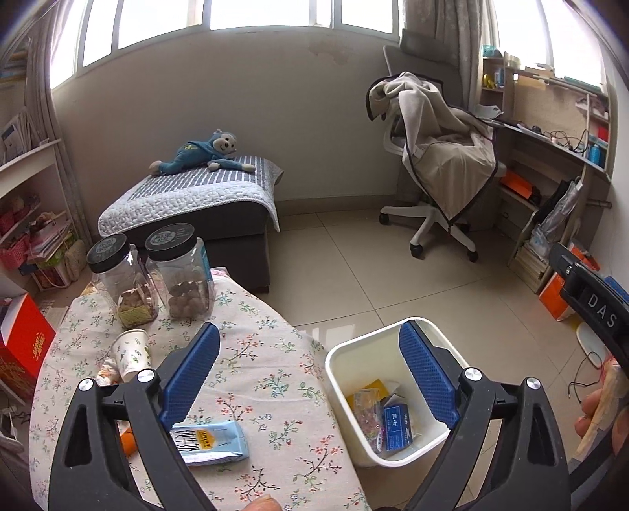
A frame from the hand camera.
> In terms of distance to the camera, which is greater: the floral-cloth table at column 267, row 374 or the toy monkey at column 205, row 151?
the toy monkey
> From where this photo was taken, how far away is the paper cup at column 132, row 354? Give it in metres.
roughly 0.278 m
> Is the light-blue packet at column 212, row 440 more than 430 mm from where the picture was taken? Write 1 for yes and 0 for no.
0
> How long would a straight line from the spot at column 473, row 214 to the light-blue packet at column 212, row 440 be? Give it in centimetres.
roughly 155.0 cm
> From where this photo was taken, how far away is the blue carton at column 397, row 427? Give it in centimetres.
roughly 40.1 cm
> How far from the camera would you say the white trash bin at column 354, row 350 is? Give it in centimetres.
roughly 38.9 cm
